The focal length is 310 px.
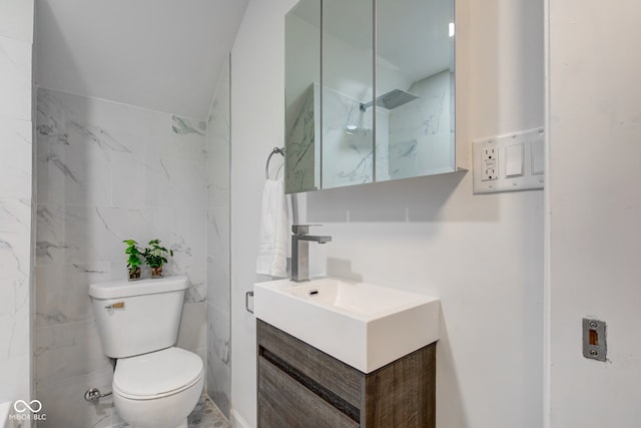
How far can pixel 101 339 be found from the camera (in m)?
1.78

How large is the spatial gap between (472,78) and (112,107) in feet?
6.62

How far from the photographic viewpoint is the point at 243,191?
1754 mm

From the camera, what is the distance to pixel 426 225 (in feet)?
2.94

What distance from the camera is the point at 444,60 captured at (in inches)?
31.7

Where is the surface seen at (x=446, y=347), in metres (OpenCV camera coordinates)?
(0.35, 0.37, 0.85)

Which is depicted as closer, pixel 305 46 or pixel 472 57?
pixel 472 57

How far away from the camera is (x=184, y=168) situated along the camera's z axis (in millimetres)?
2146

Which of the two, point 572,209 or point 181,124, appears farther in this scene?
point 181,124

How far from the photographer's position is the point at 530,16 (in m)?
0.70

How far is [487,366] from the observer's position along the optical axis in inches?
30.2

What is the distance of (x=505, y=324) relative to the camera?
74 centimetres

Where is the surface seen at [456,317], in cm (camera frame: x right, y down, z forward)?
(36, 28, 83)

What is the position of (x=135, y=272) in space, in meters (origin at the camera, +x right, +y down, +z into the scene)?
(-1.12, 0.35, 1.88)

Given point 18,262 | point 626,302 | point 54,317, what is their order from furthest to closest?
point 54,317
point 18,262
point 626,302

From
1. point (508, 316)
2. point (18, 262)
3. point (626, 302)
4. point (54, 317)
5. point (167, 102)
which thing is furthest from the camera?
point (167, 102)

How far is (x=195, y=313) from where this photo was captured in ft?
7.06

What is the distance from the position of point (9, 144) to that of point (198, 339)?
5.00 feet

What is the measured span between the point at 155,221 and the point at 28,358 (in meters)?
0.93

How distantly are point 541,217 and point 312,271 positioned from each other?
0.84 m

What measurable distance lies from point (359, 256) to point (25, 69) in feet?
5.14

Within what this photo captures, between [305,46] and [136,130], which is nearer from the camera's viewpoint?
[305,46]

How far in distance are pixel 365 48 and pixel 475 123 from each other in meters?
0.48
